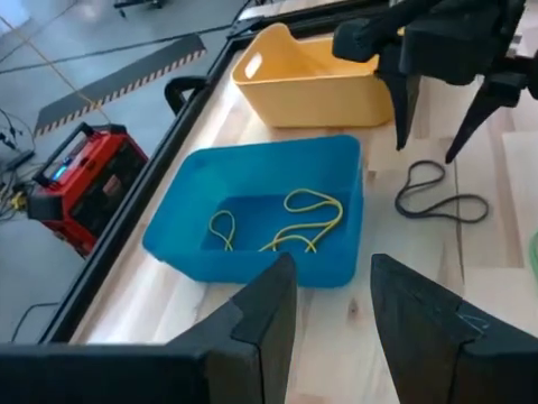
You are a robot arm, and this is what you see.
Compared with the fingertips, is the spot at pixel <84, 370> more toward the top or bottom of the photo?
bottom
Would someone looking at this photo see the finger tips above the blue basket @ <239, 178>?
nope
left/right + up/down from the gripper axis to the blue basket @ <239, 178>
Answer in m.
0.078 metres left, then 0.052 metres down
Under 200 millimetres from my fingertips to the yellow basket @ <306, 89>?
nope
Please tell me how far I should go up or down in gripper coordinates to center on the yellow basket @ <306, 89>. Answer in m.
0.039 metres up
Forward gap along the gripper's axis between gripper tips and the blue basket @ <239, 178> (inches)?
about 11.2 inches
